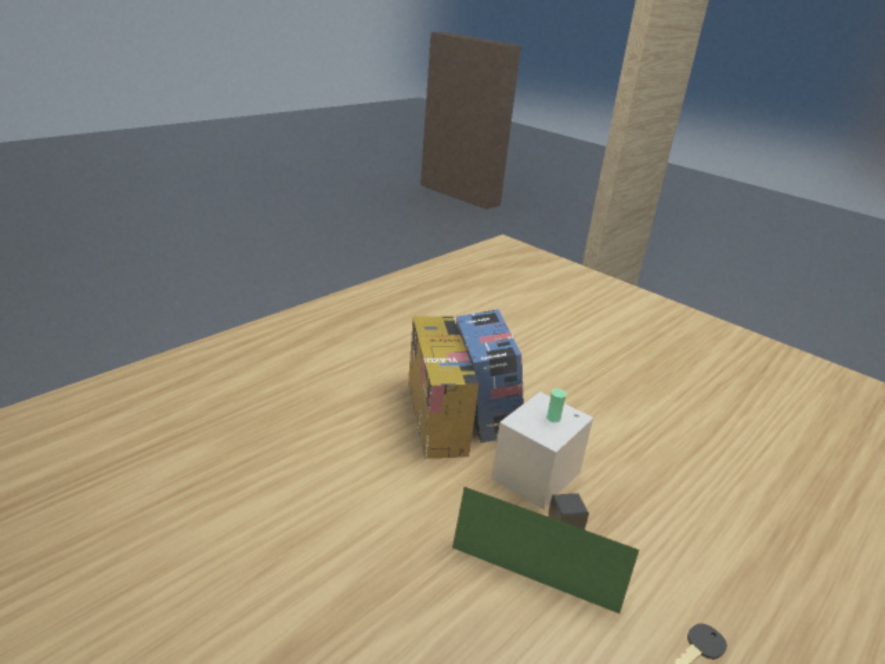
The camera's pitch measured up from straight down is 61 degrees.
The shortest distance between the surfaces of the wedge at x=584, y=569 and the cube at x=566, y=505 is 0.04 metres.
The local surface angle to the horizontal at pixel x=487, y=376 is 90 degrees.
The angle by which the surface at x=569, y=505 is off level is 1 degree.
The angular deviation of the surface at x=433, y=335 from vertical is 90 degrees.
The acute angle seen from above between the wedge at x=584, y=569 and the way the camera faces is 69 degrees.
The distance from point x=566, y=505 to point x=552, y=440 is 0.06 metres.
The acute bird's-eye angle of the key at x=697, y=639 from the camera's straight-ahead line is 52 degrees.
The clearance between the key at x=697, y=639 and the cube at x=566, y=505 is 0.11 metres.
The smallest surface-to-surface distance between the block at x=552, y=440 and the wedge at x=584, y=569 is 0.07 metres.
